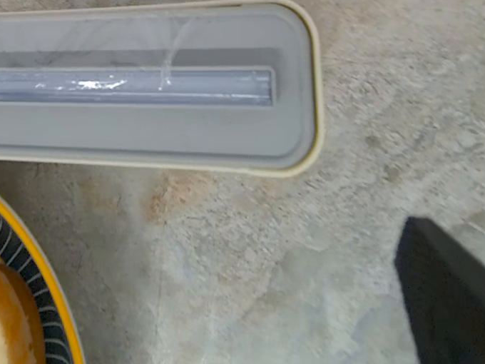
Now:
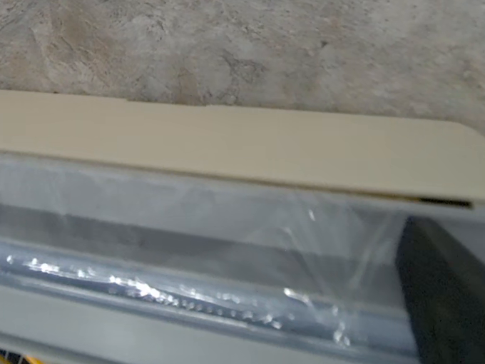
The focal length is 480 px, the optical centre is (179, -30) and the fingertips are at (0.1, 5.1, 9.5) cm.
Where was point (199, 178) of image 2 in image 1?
[84, 14]
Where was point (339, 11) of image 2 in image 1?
out of view
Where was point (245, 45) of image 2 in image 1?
out of view
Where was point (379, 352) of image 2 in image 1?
[185, 93]
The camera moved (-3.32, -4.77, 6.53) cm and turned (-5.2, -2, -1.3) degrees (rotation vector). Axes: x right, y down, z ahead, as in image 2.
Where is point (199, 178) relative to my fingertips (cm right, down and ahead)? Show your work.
Match in image 1: (84, 14)
Lens distortion: small
With the camera's turn undone = (84, 14) rotated by (5.2, 2, 1.3) degrees = (101, -32)
Disparity in y = -32 - 178 = -210 px
Pixels from centre = -32 - (-30) = -2 px
Depth = (focal length × move down - pixels from centre × move ahead) / disparity = (480 × (-4.77) - (-2) × 6.53) / (-210) = (-2289.6 - (-13.06)) / (-210) = -2276.54 / (-210) = 10.8 cm
Right of the camera ≈ 0.5 cm
Down from the camera ≈ 4.4 cm
Offset = (right, down, depth) - fingertips = (0.5, 4.4, 10.8) - (0.1, 5.1, 9.5) = (0.4, -0.7, 1.3) cm
Would closing now pinch that exact spot? no
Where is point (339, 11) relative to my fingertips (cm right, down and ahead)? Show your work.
Match in image 1: out of view, so can't triangulate
Estimated depth ≈ 16.2 cm
Right of the camera = (x - centre x) × depth / focal length = (339 - 179) × 16.2 / 480 = 5.4 cm
Down from the camera = (y - centre y) × depth / focal length = (11 - (-30)) × 16.2 / 480 = 1.4 cm
Offset = (right, down, depth) - fingertips = (5.4, 1.4, 16.2) - (0.1, 5.1, 9.5) = (5.3, -3.7, 6.7) cm
Would closing now pinch that exact spot? no
